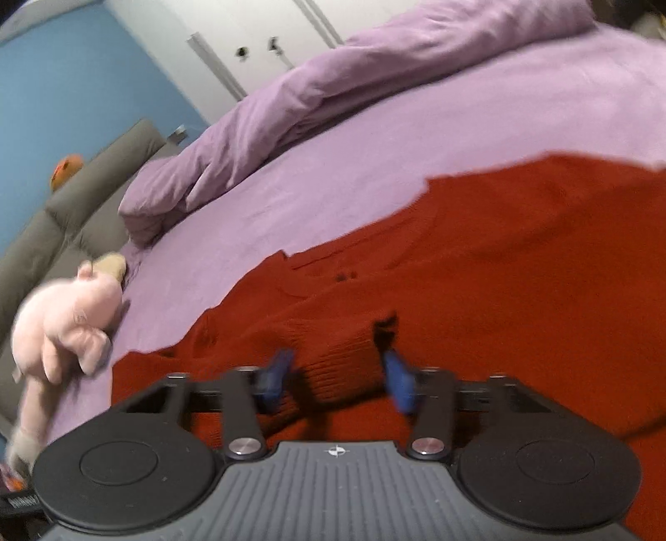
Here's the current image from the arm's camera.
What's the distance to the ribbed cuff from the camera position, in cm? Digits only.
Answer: 13.4
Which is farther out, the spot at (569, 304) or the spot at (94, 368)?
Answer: spot at (94, 368)
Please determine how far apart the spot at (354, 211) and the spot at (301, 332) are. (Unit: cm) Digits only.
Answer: 19.3
